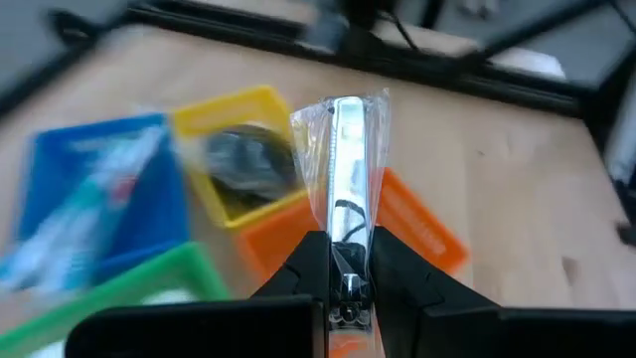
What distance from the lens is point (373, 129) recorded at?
0.354 feet

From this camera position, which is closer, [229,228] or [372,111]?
[372,111]

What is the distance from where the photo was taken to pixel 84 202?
24.6 centimetres

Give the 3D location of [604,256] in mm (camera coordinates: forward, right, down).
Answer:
(338, 301, 78)

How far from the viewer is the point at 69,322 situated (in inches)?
8.07

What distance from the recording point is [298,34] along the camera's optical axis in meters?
0.531

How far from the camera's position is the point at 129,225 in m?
0.293

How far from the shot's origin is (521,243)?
1.109ft

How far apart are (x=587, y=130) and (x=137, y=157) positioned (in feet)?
1.964

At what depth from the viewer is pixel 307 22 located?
22.60 inches

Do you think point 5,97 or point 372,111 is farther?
point 5,97

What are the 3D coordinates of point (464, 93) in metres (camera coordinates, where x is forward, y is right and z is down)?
(0.501, 0.225, -0.139)

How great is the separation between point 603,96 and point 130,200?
2.027 feet

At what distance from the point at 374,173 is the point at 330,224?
0.89 inches

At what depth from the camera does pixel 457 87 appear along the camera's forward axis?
0.497m

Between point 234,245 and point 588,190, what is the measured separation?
429 millimetres

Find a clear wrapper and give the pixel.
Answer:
(342, 163)

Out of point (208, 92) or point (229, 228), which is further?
point (208, 92)
